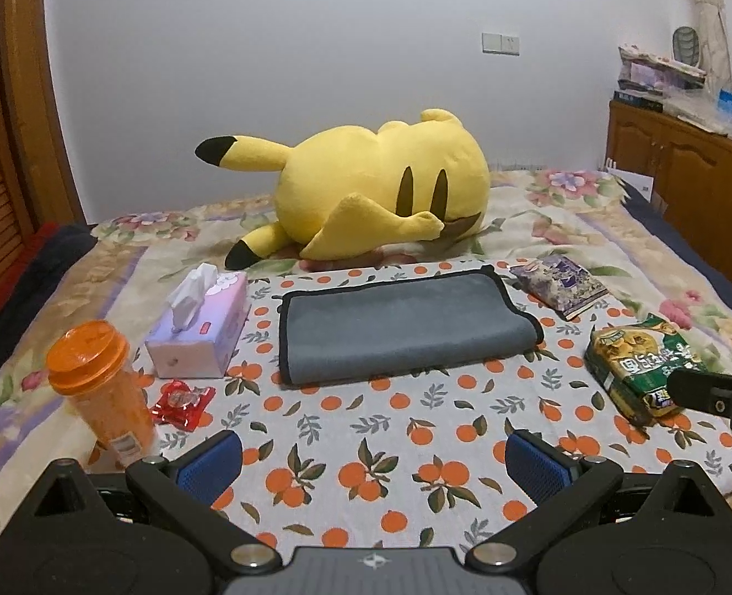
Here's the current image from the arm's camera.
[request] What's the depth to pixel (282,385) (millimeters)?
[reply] 432
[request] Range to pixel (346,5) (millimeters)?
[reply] 1342
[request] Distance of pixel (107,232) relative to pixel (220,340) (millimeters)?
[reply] 660
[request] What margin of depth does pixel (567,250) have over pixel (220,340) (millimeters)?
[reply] 260
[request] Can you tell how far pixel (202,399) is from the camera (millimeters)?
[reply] 407
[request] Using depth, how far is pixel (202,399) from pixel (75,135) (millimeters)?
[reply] 1795
